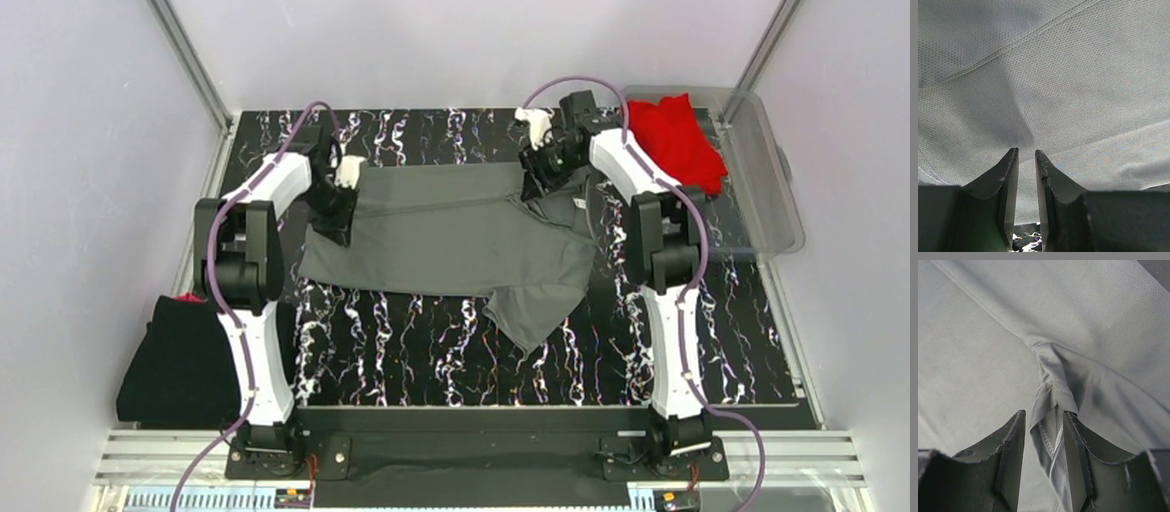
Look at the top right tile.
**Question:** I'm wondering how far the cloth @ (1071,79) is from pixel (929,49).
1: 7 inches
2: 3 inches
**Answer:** 2: 3 inches

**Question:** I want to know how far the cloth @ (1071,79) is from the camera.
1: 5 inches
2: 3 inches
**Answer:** 1: 5 inches

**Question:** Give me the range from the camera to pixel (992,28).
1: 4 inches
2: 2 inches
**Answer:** 1: 4 inches

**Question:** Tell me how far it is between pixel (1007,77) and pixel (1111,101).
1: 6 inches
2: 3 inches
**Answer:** 2: 3 inches

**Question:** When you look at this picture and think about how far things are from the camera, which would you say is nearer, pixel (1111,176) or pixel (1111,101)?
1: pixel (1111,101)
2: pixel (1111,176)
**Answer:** 1: pixel (1111,101)

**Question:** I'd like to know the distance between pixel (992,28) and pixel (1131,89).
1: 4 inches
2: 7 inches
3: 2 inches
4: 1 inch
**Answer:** 1: 4 inches

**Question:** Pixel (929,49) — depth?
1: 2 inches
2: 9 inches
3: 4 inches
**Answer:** 3: 4 inches

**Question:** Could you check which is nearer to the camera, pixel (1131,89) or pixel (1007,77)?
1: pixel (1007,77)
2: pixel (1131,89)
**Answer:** 1: pixel (1007,77)

